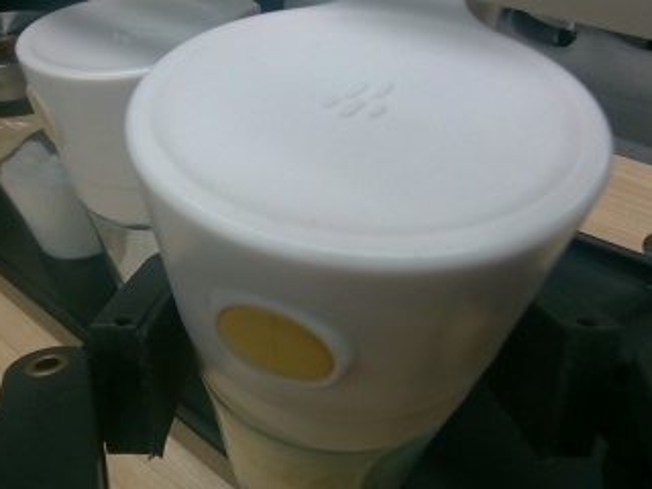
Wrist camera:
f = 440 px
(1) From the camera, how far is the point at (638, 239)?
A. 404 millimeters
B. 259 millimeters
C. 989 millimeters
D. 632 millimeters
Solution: B. 259 millimeters
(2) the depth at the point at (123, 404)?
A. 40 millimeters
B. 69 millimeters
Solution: B. 69 millimeters
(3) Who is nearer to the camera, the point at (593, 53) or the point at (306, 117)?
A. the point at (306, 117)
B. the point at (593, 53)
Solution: A. the point at (306, 117)
